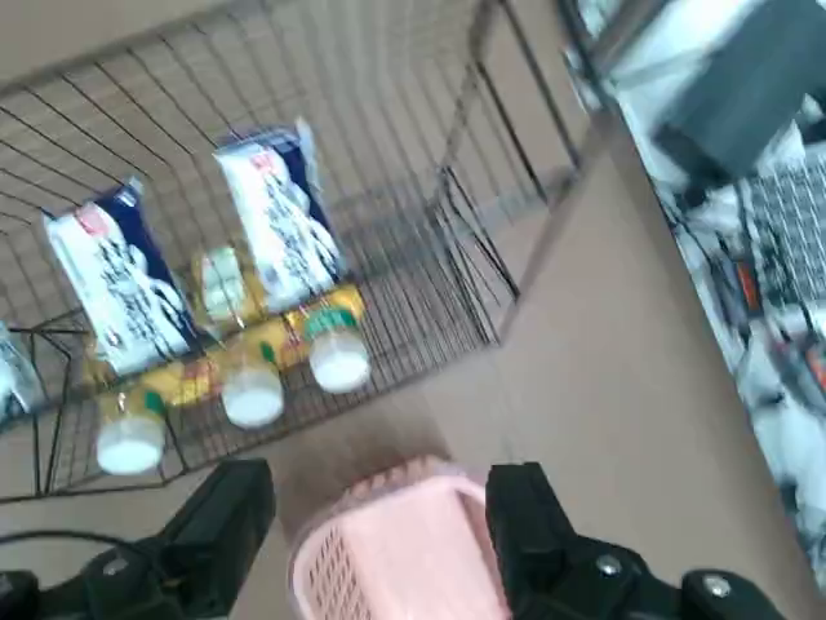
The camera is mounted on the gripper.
Q: Suppose this picture is shown in an ordinary, unmirrored preview. Does the white cap at column 340, row 358 appear on the left or right side of the packet at column 119, row 274?
A: right
Q: Viewing this image upside down (turned, not mirrored), which side of the packet at column 119, row 274 is the white cap at column 340, row 358 on, left or right?
A: left
Q: Cutting a taut straight cable from the camera to each object, which object, the packet at column 119, row 274 or the white cap at column 340, row 358, gets the longer cable?
A: the white cap
Q: Moving the white cap at column 340, row 358 and the packet at column 119, row 274 only sideways so that one eclipses the other as seen from the camera, which does the eclipsing, the white cap at column 340, row 358 or the packet at column 119, row 274?
A: the packet
